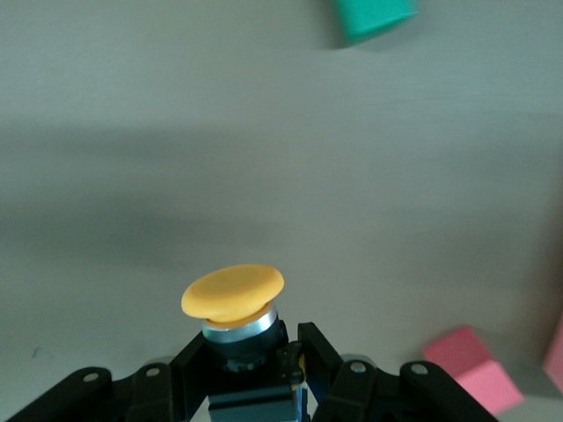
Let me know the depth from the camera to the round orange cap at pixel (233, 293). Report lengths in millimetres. Maybe 133 millimetres.
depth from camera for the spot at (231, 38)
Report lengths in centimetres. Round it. That's 32 centimetres.
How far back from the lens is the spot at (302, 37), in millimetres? 314 millimetres from the camera.
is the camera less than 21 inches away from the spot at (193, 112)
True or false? true
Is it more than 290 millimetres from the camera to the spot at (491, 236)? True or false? true
